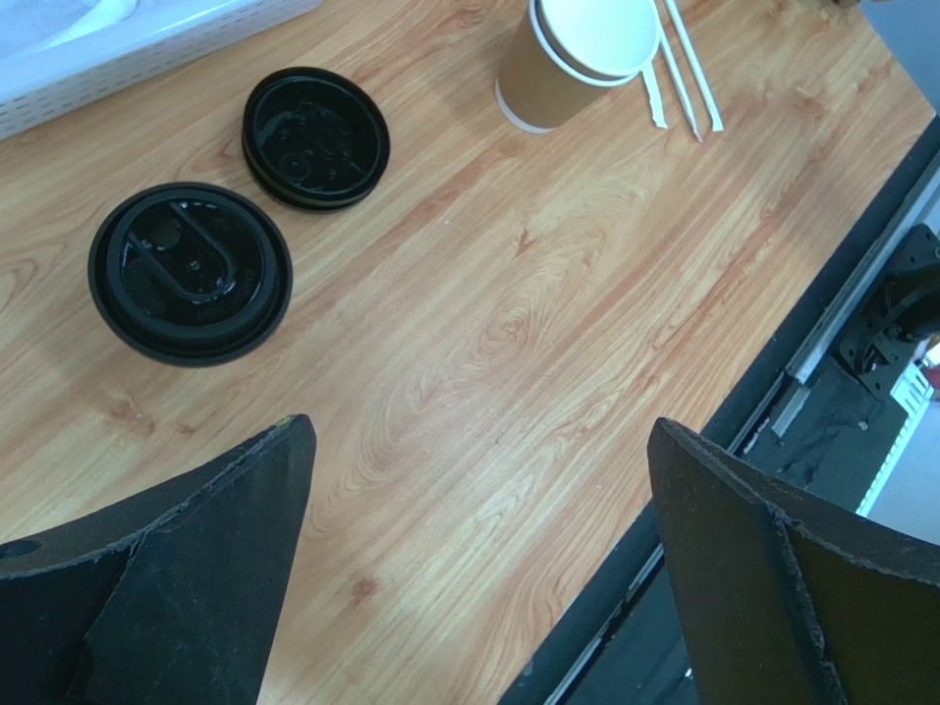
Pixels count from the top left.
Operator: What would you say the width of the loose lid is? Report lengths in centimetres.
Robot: approx. 9.1 centimetres
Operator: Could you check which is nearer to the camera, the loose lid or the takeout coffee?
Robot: the takeout coffee
